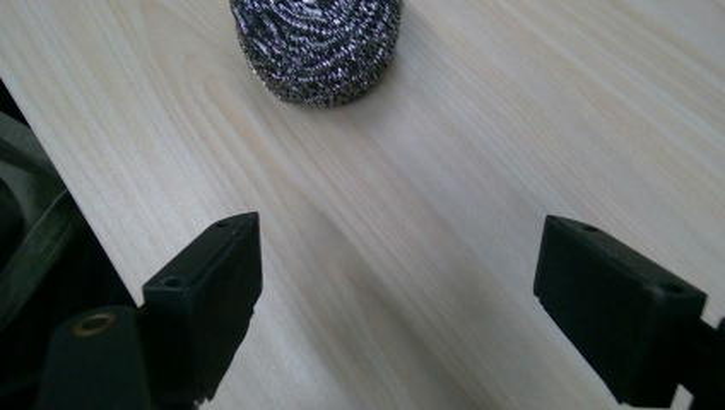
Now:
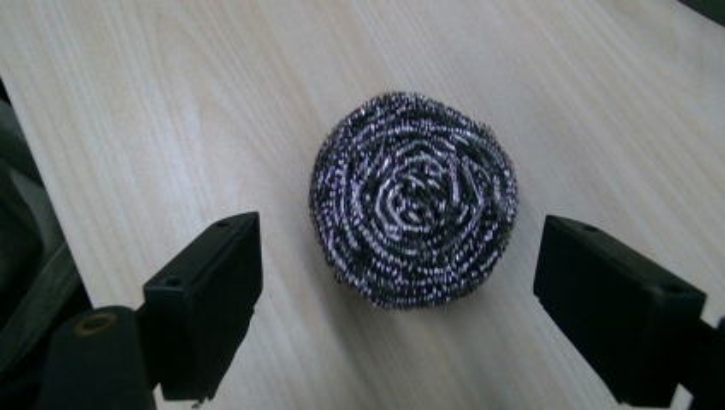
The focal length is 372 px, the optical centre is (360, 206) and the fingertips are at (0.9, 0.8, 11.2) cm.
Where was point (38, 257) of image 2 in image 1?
[20, 230]
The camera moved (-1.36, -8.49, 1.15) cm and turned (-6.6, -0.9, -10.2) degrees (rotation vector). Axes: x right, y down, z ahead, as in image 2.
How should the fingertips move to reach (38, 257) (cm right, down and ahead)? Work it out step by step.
In image 1: (20, 230)
Lens distortion: small
With the camera's turn undone = (20, 230) rotated by (6.6, 0.9, 10.2) degrees = (33, 128)
Parallax in y = 128 − 257 = -129 px
Pixels from centre = 128 − 206 = -78 px
Depth = (focal length × move down − pixels from centre × move ahead) ÷ parallax = (372 × (-8.49) − (-78) × 1.15) ÷ (-129) = (-3158.28 − (-89.7)) ÷ (-129) = -3068.58 ÷ (-129) = 23.8 cm
Right of the camera ≈ -20.9 cm
Down from the camera ≈ 3.3 cm
Offset = (right, down, depth) − fingertips = (-20.9, 3.3, 23.8) − (0.9, 0.8, 11.2) = (-21.8, 2.5, 12.6) cm
Is that point where the fingertips would close? no
